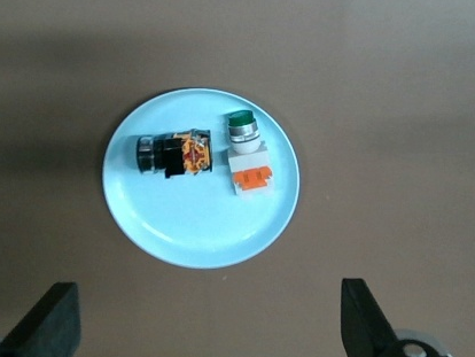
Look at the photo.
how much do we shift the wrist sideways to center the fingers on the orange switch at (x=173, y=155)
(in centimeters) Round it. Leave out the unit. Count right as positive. -5
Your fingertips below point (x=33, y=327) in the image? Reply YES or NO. NO
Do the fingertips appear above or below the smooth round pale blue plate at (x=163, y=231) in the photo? below
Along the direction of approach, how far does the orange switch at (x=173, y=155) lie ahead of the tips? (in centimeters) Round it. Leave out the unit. 23
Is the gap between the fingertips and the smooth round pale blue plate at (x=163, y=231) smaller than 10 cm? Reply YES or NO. NO
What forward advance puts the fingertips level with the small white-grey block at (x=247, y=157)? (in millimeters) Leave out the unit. 233
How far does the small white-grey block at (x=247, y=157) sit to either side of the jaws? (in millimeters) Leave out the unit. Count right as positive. 15
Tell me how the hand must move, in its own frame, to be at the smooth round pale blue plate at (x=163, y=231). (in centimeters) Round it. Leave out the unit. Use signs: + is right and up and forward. -7, -7, 28
